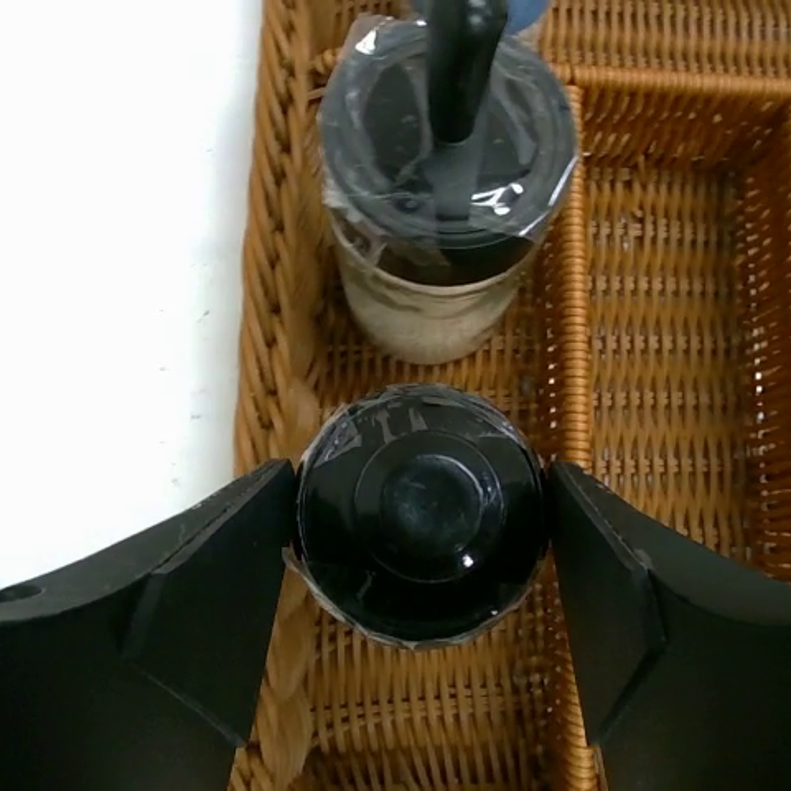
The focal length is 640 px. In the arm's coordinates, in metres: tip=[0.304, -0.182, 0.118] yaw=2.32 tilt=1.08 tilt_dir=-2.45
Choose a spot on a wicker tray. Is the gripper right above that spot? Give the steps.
Wicker tray: at (740, 336)
Where the gripper would land: (420, 476)
Error right in the image ≈ 0.136 m
Error up in the image ≈ 0.064 m
Image right, in the arm's axes = (cos(yaw), sin(yaw)) = (cos(2.32), sin(2.32)) = (-0.681, 0.732)
Image up, in the arm's axes = (-sin(yaw), cos(yaw)) = (-0.732, -0.681)
Move = error right · image right + error up · image up = 0.136 · (-0.681, 0.732) + 0.064 · (-0.732, -0.681) = (-0.139, 0.056) m
Target = tip + move = (0.304, -0.182) + (-0.139, 0.056) = (0.165, -0.126) m
Length of the move = √((-0.139)² + 0.056²) = 0.150 m
Lined up (within 0.02 m)? 0.150 ≥ 0.02, so no
